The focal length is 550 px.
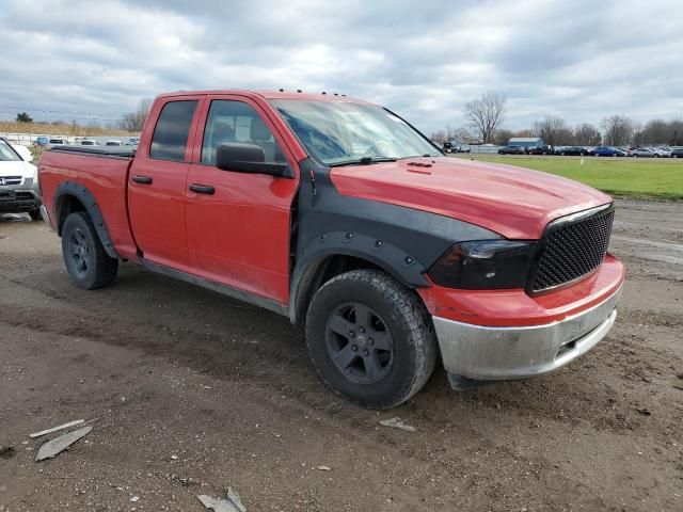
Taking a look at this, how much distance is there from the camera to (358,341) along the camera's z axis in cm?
339

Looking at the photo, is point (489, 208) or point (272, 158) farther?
point (272, 158)

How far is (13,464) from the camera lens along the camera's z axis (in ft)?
9.48

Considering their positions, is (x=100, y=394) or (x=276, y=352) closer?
(x=100, y=394)

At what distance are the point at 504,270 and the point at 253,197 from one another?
5.93 ft

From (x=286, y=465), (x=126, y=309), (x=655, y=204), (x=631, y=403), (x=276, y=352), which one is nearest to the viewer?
(x=286, y=465)

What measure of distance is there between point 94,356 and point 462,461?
2864mm

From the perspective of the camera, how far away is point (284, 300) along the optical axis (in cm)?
386

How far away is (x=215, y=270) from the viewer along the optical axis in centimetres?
432

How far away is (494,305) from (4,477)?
2623 millimetres

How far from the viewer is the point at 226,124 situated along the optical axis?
4281 millimetres

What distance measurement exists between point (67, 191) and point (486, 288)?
15.4 ft

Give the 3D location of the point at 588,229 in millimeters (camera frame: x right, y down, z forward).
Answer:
(1474, -156, 3305)

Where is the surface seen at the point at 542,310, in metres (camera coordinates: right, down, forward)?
(1.04, 0.28, 2.87)

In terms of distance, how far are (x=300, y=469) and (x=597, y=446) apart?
5.41 feet

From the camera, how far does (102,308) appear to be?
17.7 feet

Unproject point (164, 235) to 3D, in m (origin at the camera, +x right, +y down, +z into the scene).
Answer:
(-1.49, -0.18, 4.68)

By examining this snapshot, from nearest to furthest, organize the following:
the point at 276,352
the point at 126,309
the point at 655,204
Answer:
the point at 276,352
the point at 126,309
the point at 655,204

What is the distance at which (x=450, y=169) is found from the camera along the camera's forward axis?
3.90m

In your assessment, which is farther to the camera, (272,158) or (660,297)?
(660,297)

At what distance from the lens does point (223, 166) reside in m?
3.72

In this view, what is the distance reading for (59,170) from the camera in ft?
19.6

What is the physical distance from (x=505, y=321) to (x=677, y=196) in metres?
15.5
